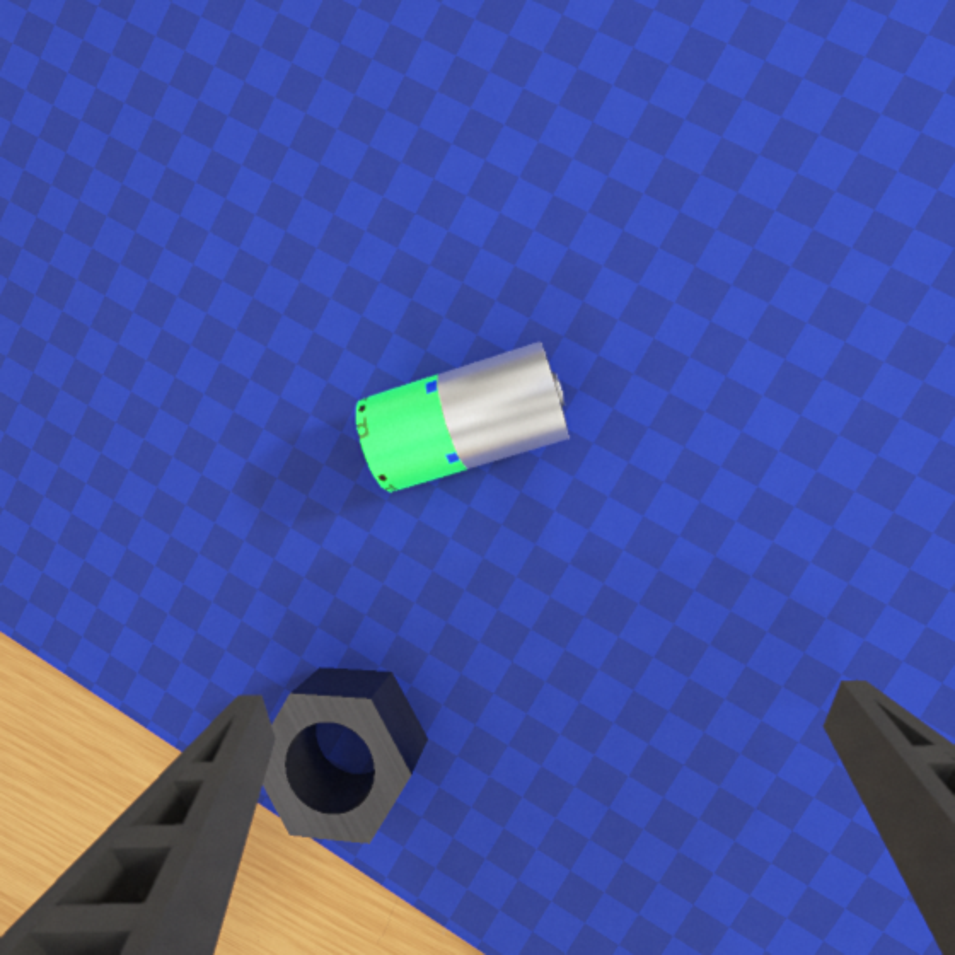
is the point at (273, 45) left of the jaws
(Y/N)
Y

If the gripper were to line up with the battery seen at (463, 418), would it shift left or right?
left

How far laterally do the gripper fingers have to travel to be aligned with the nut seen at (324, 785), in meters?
0.055 m left

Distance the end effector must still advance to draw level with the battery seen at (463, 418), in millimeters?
65 mm

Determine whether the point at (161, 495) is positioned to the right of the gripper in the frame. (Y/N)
N

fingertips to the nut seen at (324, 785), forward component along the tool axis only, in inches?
1.4 in

